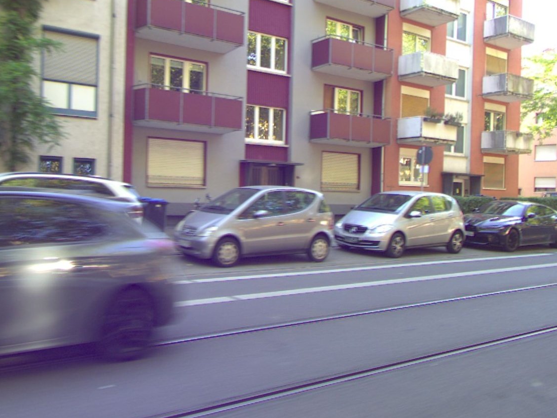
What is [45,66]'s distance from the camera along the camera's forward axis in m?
13.4

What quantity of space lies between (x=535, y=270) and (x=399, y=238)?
10.5ft

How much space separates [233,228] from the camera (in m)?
9.85

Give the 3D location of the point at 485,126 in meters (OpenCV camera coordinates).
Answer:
(10.42, -4.06, 26.99)

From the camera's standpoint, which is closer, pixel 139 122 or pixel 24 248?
pixel 24 248

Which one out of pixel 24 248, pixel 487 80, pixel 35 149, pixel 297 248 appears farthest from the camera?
pixel 487 80

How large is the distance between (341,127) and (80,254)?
17196mm

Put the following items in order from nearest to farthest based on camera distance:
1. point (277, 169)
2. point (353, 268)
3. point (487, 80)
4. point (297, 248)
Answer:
point (353, 268), point (297, 248), point (277, 169), point (487, 80)

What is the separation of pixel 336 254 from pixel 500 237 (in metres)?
6.33

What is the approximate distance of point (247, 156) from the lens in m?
18.3

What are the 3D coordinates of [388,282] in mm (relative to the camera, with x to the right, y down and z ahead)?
(1743, 1132, 8469)

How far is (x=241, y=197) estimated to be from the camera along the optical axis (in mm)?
10142

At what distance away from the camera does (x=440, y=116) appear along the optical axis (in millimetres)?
23250

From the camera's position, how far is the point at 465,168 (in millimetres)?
26338

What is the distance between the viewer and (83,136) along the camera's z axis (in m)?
14.2

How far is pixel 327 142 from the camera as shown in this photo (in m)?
21.4

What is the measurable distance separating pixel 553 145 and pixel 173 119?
42982mm

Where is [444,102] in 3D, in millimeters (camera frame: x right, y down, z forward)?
(8112, -5101, 25928)

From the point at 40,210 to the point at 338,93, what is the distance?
19142mm

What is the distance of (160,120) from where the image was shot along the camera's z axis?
16097 mm

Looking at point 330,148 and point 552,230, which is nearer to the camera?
point 552,230

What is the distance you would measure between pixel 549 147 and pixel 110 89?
4516 cm

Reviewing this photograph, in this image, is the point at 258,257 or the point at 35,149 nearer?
the point at 258,257
